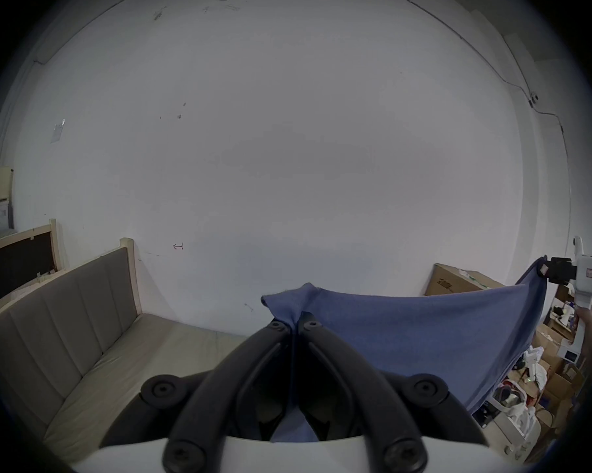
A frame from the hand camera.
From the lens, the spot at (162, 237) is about 66.3 cm away.
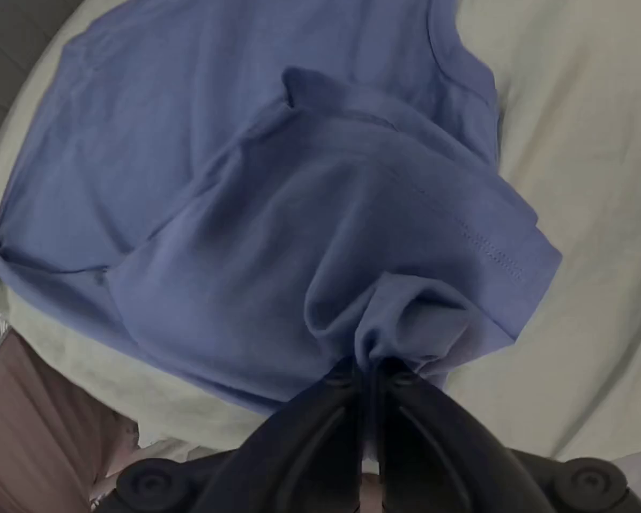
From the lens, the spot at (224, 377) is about 13.5 cm away.
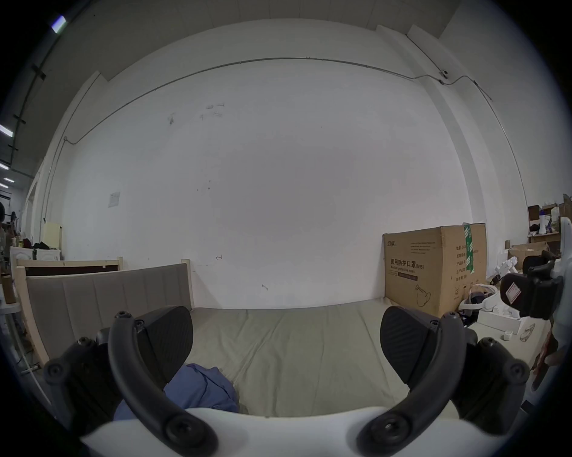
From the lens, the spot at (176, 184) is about 127.6 cm away.
